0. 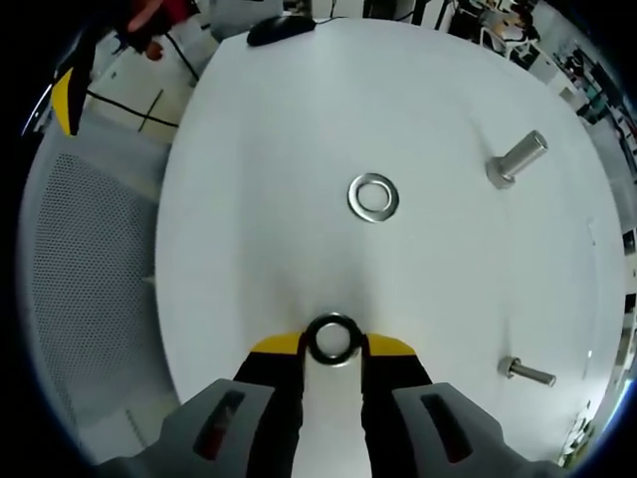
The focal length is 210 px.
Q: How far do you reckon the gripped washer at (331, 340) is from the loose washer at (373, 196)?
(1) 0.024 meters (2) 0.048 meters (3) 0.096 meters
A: (3) 0.096 meters
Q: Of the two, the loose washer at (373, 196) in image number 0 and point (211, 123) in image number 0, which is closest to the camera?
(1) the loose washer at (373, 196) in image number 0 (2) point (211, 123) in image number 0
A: (1) the loose washer at (373, 196) in image number 0
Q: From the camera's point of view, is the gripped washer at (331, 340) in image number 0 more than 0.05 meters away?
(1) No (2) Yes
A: (2) Yes
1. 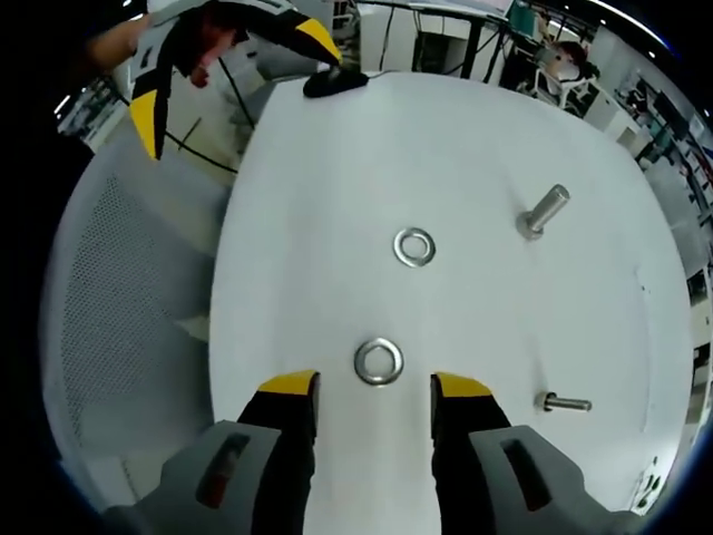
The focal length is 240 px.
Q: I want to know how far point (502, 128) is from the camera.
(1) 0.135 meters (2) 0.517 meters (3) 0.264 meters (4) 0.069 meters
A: (3) 0.264 meters
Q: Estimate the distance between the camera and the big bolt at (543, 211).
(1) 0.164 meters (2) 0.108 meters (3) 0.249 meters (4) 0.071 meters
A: (1) 0.164 meters
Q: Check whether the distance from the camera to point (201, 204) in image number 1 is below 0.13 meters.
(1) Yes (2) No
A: (2) No
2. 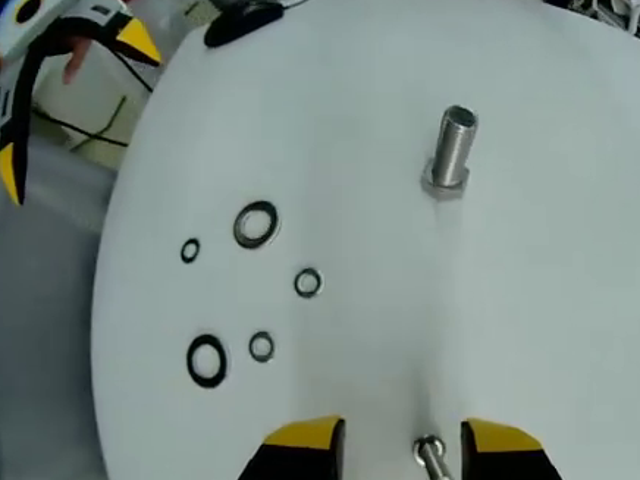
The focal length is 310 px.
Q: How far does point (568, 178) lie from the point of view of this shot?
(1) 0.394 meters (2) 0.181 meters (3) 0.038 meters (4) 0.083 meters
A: (2) 0.181 meters
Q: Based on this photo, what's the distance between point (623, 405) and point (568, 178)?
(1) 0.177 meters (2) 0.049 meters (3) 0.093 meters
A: (1) 0.177 meters
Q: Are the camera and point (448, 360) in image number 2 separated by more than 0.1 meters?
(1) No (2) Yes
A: (2) Yes
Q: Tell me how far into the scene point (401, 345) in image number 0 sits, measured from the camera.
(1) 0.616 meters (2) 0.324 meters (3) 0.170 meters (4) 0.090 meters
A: (4) 0.090 meters
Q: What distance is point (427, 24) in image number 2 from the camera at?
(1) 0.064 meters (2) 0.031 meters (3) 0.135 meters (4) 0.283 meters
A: (4) 0.283 meters
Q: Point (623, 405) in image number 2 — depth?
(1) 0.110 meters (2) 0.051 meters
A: (1) 0.110 meters
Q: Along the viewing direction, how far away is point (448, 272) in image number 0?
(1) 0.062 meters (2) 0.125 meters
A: (2) 0.125 meters
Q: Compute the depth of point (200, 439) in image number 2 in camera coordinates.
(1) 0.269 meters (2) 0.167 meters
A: (2) 0.167 meters
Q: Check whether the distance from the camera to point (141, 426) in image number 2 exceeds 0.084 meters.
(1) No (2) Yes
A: (2) Yes
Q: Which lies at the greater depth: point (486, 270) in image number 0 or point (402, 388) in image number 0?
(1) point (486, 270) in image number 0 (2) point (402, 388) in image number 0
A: (1) point (486, 270) in image number 0
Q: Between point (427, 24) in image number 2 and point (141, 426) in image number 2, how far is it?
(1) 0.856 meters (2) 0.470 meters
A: (2) 0.470 meters
